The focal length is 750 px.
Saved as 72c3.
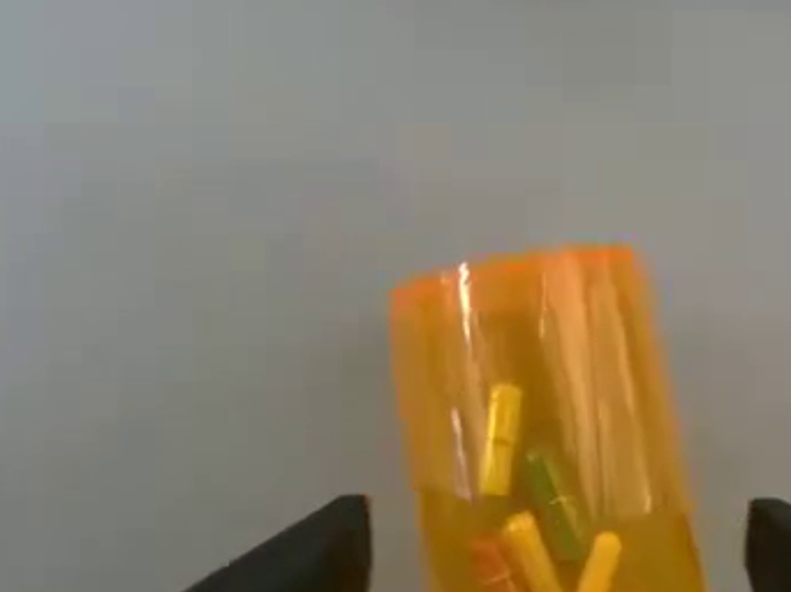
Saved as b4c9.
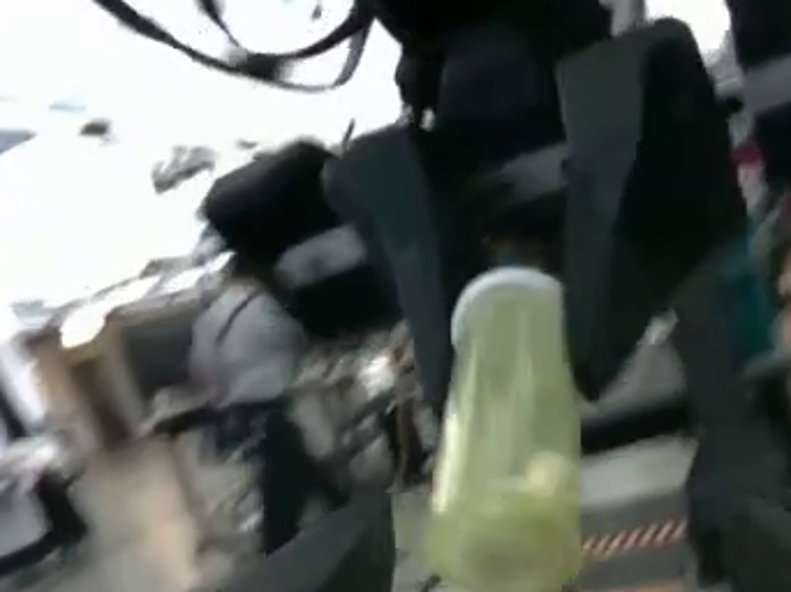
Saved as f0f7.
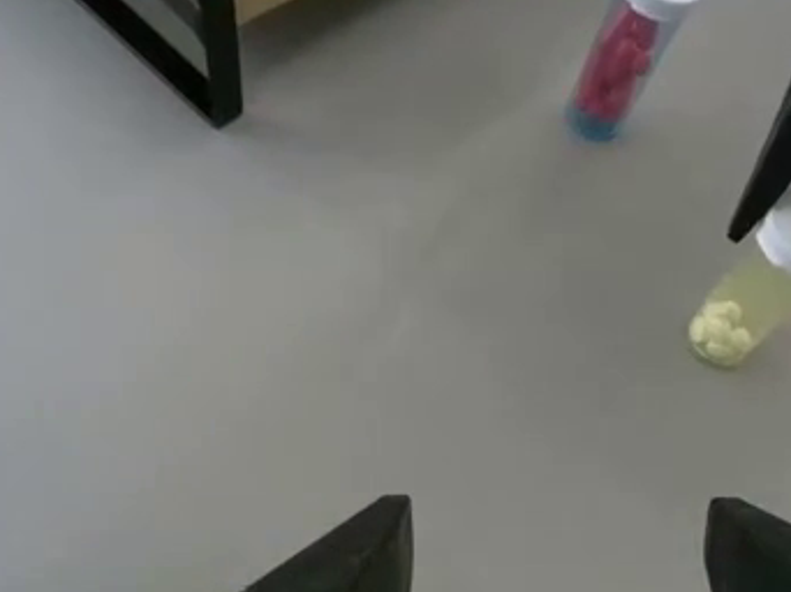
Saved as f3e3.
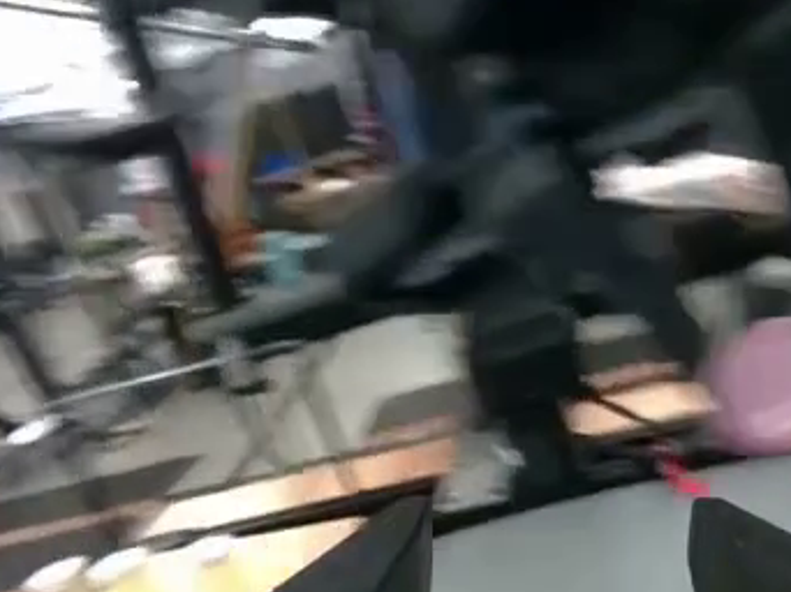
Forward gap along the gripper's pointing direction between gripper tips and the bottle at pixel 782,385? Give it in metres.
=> 0.036
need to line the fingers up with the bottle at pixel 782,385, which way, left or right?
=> right
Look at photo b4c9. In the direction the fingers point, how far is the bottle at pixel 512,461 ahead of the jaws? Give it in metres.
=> 0.009
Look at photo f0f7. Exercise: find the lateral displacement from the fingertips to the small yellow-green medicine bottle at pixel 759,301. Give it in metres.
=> right: 0.065
